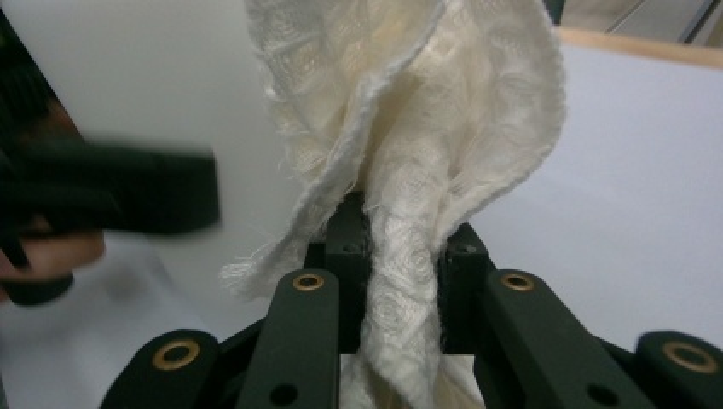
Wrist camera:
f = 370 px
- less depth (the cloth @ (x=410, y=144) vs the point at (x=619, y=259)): The cloth @ (x=410, y=144)
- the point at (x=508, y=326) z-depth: 2.4 inches
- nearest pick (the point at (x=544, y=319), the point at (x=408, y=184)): The point at (x=544, y=319)
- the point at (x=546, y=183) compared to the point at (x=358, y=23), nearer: The point at (x=358, y=23)
